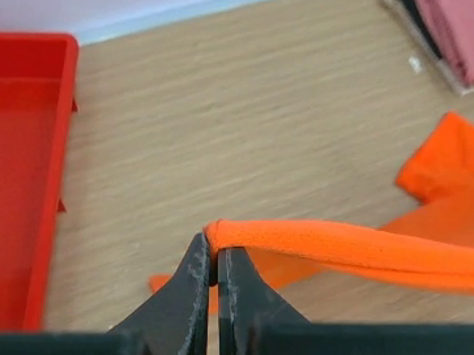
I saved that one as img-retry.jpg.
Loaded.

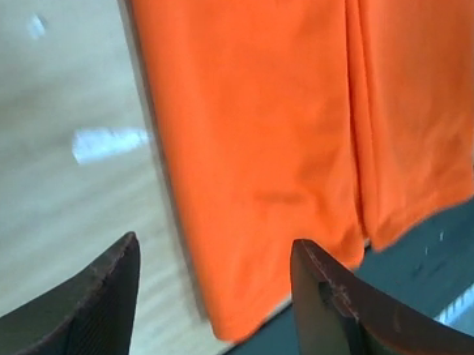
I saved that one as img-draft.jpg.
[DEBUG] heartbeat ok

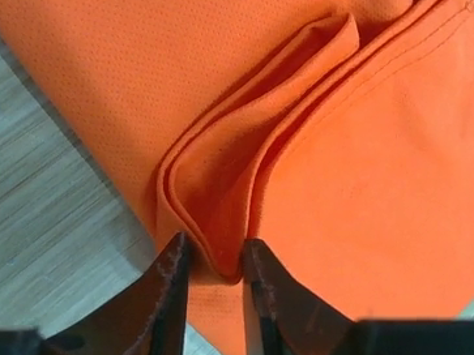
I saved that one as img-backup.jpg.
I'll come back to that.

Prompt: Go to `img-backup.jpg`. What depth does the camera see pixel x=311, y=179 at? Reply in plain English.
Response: 18.0cm from the camera.

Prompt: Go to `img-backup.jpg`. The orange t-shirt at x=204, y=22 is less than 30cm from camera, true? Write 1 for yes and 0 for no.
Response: 1

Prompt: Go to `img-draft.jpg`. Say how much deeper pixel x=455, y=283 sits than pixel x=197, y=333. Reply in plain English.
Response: It's 13.5cm farther away.

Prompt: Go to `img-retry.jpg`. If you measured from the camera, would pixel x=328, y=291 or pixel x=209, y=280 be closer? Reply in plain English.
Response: Closer: pixel x=209, y=280

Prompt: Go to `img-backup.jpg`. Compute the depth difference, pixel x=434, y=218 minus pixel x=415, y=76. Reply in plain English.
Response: 3.9cm farther.

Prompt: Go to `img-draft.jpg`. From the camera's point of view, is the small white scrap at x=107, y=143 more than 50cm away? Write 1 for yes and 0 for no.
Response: 0

